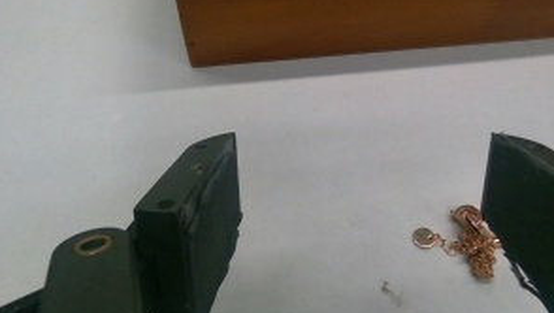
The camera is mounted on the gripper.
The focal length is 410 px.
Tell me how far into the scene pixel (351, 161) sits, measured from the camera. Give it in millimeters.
Around 148 millimeters.
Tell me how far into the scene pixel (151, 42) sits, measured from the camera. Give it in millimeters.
Around 191 millimeters.
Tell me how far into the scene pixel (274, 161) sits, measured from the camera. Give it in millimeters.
Around 148 millimeters.
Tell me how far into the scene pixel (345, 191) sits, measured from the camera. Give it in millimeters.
Around 139 millimeters.
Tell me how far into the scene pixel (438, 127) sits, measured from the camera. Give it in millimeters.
Around 158 millimeters.
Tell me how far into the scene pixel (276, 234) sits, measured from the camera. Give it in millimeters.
Around 129 millimeters.
